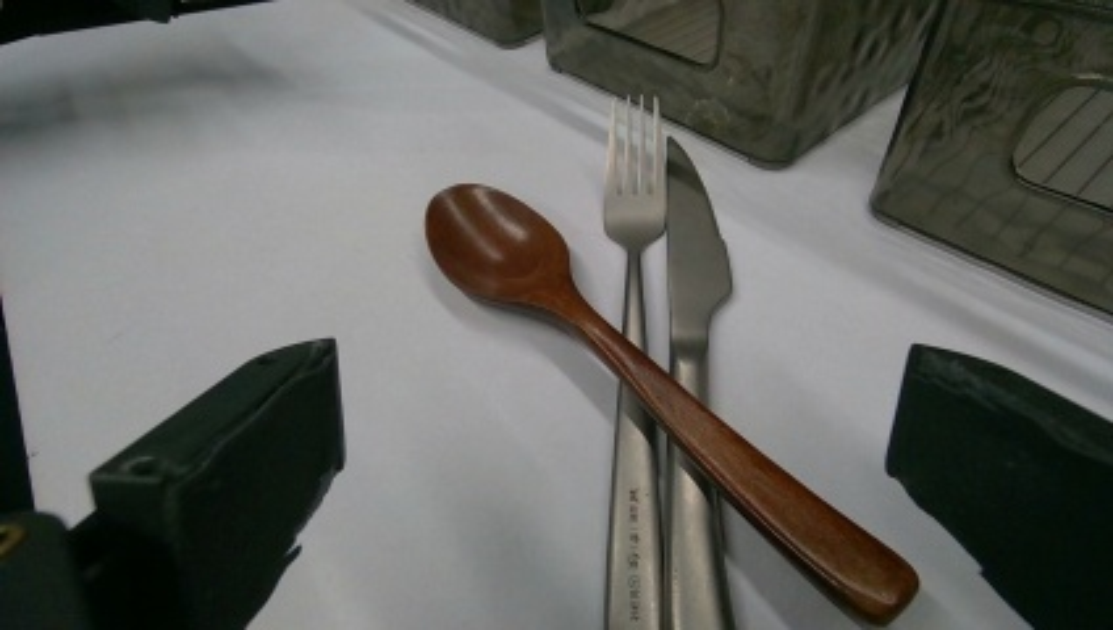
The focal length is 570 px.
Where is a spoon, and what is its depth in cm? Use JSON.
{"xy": [497, 245], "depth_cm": 18.6}
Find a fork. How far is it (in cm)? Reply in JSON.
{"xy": [636, 143], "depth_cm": 24.6}
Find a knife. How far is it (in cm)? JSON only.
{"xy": [696, 599], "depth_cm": 12.3}
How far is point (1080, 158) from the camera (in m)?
0.209
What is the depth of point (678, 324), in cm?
17.5
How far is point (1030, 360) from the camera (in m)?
0.155
